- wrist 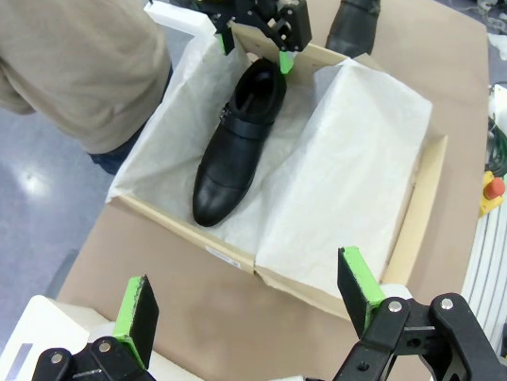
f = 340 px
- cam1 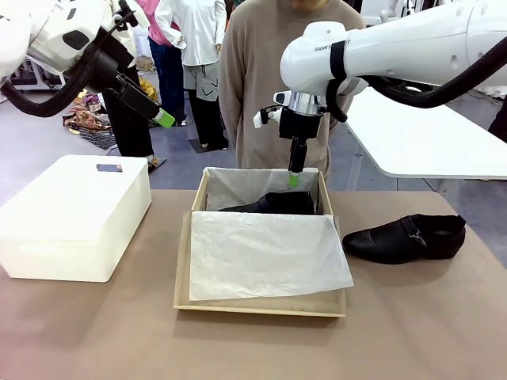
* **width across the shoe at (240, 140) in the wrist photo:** 8cm
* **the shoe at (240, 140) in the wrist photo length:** 27cm
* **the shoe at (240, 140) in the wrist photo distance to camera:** 49cm
